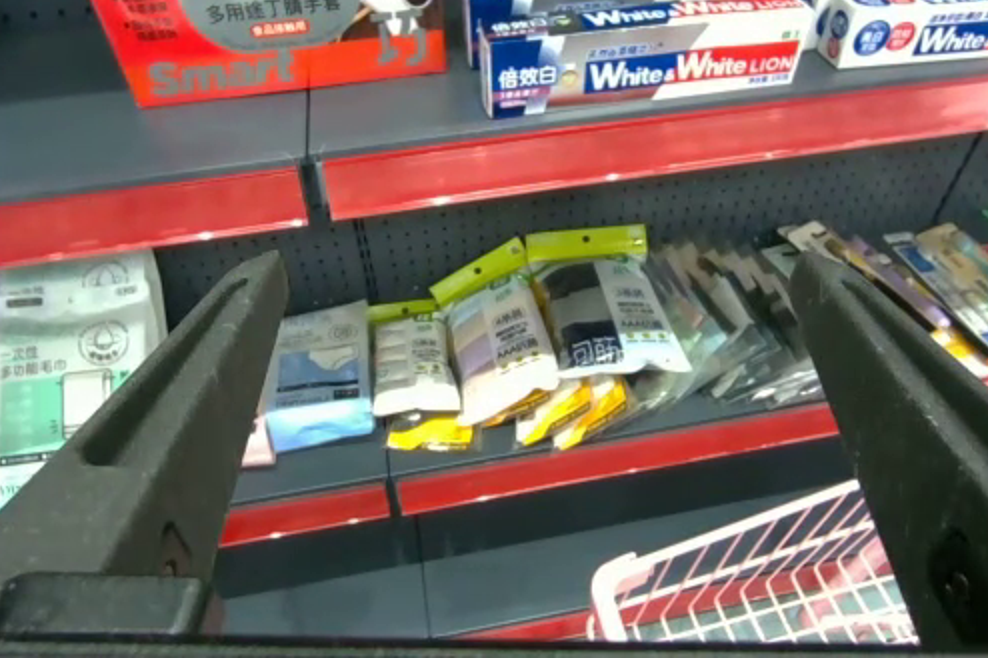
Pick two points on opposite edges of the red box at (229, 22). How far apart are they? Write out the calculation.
Actual size ≈ 23.5 cm
Edges: (103, 22), (443, 22)
Apparent size = 443 - 103 = 340 px
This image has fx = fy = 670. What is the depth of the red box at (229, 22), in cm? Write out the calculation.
Depth = focal length × actual size / apparent size = 670 × 23.5 / 340 = 46.3 cm
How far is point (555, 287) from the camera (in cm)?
79.4
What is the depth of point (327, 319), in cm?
84.3
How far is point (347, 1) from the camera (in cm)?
47.6
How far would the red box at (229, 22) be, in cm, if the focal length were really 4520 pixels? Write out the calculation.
Depth = focal length × actual size / apparent size = 4520 × 23.5 / 340 = 312.4 cm
